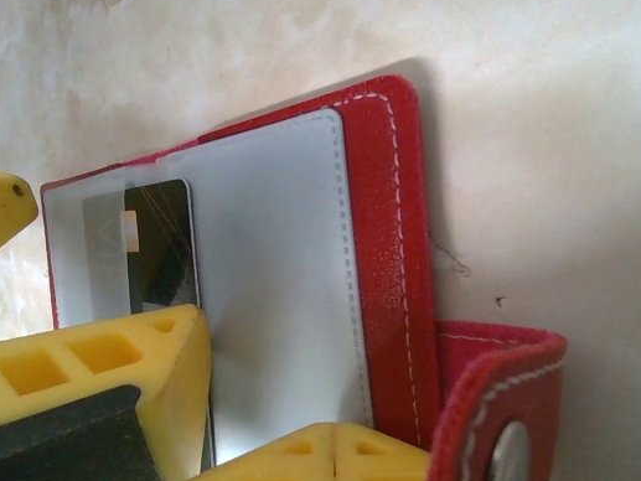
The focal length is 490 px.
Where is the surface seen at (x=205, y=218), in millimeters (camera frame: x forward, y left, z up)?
(113, 26, 5)

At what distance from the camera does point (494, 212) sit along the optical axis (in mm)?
75

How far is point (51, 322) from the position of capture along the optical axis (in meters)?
0.204

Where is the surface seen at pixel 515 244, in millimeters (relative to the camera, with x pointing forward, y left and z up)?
(73, -30, -1)

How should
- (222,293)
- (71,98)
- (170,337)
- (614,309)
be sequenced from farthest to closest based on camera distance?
(71,98) > (222,293) > (170,337) > (614,309)

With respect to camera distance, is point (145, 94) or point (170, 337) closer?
point (170, 337)

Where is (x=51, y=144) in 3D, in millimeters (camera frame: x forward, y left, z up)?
(190, 103, 37)

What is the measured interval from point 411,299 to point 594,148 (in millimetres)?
35

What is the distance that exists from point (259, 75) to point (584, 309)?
0.263 feet

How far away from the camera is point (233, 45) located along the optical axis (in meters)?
0.115

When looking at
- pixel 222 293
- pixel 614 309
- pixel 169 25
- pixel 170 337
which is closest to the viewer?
pixel 614 309

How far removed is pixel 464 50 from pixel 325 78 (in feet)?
0.095

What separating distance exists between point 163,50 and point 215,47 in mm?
24

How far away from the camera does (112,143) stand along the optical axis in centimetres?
15.7

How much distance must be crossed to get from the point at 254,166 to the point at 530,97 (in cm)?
5.4

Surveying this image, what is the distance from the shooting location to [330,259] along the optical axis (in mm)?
91

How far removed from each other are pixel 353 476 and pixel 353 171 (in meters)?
0.049

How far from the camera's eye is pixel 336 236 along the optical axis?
0.089 meters

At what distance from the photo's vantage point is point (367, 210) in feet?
0.279

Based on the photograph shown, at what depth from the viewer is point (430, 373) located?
79mm

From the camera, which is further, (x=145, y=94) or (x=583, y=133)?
(x=145, y=94)

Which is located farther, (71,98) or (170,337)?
(71,98)

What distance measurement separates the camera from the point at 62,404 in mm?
66
